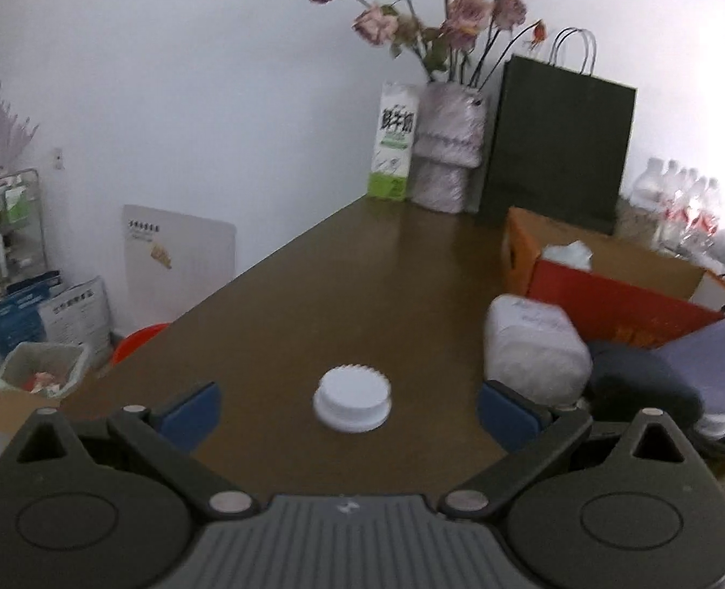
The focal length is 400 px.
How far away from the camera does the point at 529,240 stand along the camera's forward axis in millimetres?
337

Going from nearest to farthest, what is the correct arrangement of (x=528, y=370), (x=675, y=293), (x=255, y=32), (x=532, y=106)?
(x=528, y=370), (x=675, y=293), (x=532, y=106), (x=255, y=32)

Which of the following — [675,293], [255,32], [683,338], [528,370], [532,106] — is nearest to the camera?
[528,370]

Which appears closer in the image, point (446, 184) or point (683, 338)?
point (683, 338)

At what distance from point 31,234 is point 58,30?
84.1cm

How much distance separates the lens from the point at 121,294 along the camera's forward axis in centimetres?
122.3

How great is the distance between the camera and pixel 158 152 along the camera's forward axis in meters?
0.986

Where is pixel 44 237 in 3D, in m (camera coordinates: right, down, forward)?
(-1.295, -0.224, 1.260)

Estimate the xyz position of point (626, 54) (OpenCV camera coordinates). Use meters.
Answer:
(0.567, -0.502, 0.604)

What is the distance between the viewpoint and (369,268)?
16.87 inches

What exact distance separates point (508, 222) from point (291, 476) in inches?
15.67

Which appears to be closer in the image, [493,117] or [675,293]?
[675,293]

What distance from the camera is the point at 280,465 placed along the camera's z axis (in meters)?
0.179

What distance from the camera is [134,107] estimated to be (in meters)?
0.953

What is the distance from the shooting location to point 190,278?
43.44 inches

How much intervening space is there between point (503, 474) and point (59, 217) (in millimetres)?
1660

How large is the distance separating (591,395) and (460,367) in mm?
99

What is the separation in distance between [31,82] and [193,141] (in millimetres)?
971

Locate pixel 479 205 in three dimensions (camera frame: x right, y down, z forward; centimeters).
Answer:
(23.8, -17.9, 78.1)

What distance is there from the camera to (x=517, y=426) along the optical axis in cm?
10.7

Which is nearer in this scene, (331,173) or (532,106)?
(532,106)

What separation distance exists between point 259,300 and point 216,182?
0.769m

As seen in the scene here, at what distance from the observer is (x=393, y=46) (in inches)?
23.49
